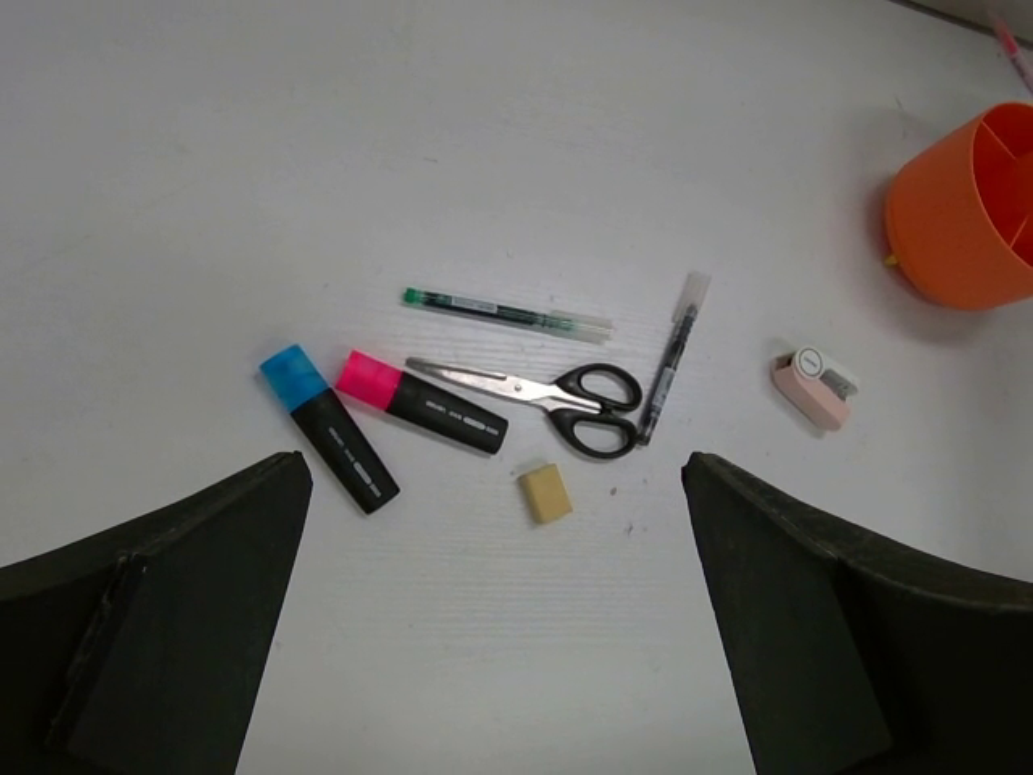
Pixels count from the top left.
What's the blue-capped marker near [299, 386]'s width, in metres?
It measures about 0.025 m.
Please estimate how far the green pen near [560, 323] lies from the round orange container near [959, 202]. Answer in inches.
I'd say 12.2 in.
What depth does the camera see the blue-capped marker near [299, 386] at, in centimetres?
The blue-capped marker near [299, 386] sits about 35.1 cm away.
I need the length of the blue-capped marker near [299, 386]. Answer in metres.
I'd guess 0.102 m.
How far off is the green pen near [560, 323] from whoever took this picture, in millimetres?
About 423 mm from the camera.
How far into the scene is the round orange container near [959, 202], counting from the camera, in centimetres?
45.7 cm, roughly.
